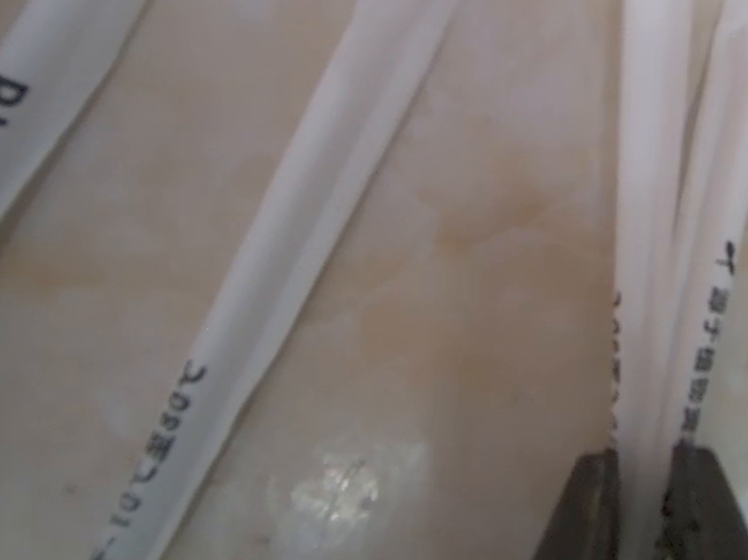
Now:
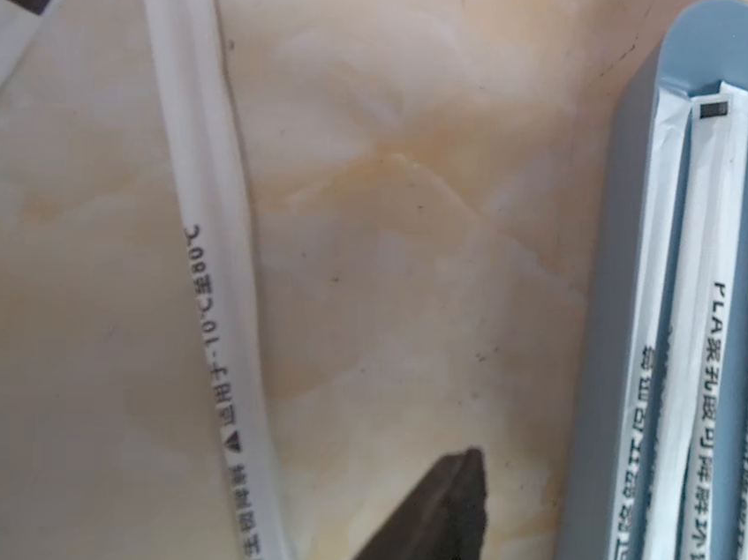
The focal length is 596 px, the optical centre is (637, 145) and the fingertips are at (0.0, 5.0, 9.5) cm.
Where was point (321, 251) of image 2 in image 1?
[738, 327]
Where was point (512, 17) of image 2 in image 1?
out of view
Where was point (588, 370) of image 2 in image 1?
out of view
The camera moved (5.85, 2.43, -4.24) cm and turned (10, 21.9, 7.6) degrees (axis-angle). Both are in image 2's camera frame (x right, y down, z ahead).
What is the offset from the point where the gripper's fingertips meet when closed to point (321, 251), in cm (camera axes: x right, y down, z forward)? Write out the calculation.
Match in image 1: (738, 327)
Lens distortion: small
Without the rotation = (738, 327) rotated by (-10, -21.9, -7.6) degrees = (539, 449)
Parallax in x = 539 - 321 = 218 px
Pixels from centre = 539 - 637 = -98 px
Depth = (focal length · move right - pixels from centre · move ahead) / parallax = (596 · 5.85 - (-98) · (-4.24)) / 218 = (3486.6 - 415.52) / 218 = 3071.08 / 218 = 14.1 cm
Right of the camera = (x - centre x) · depth / focal length = (321 - 637) · 14.1 / 596 = -7.5 cm
Down from the camera = (y - centre y) · depth / focal length = (251 - 145) · 14.1 / 596 = 2.5 cm
Offset = (right, down, depth) - fingertips = (-7.5, 2.5, 14.1) - (0.0, 5.0, 9.5) = (-7.5, -2.5, 4.6) cm
If I closed now, would that point be between the fingertips? no
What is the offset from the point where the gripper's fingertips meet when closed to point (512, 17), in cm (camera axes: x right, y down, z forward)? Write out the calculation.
Match in image 1: out of view, so can't triangulate
Depth by eye ≈ 17.7 cm
Right of the camera ≈ -3.7 cm
Down from the camera ≈ -3.6 cm
Offset = (right, down, depth) - fingertips = (-3.7, -3.6, 17.7) - (0.0, 5.0, 9.5) = (-3.7, -8.6, 8.2) cm
If I closed now, would that point be between the fingertips? no
